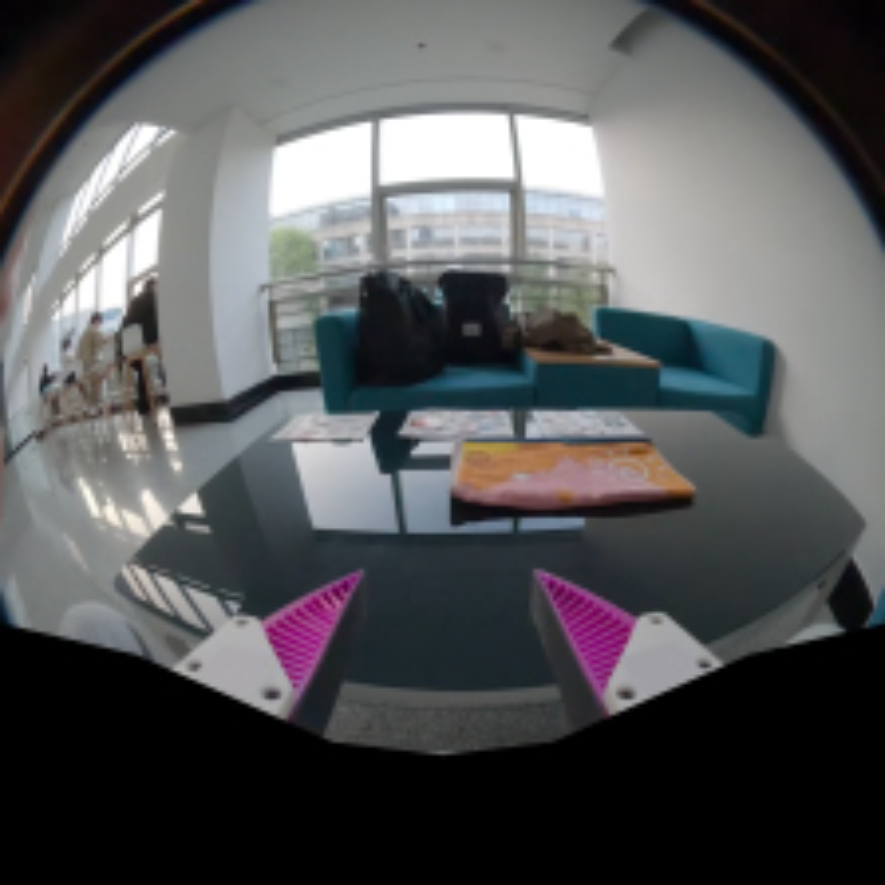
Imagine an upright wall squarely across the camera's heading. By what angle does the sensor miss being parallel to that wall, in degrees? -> About 24 degrees
